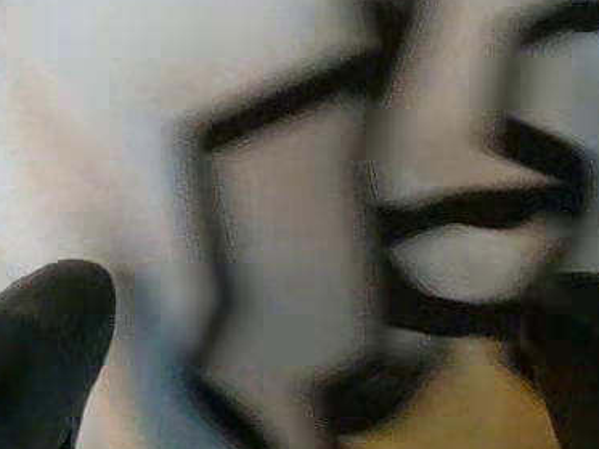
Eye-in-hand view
Query: Checking: how far is the spot at (570,393) from my camera right now?
Result: Approximately 88 millimetres.
Query: Estimate the distance between the camera and the spot at (574,291).
Result: I'd estimate 92 millimetres.
Query: how far away is the spot at (103,226) from the camera in this shot
Result: The camera is 109 millimetres from the spot at (103,226).
Query: In the actual world, the spot at (513,263) is how far from the spot at (32,164)?
Result: 81 millimetres or so.
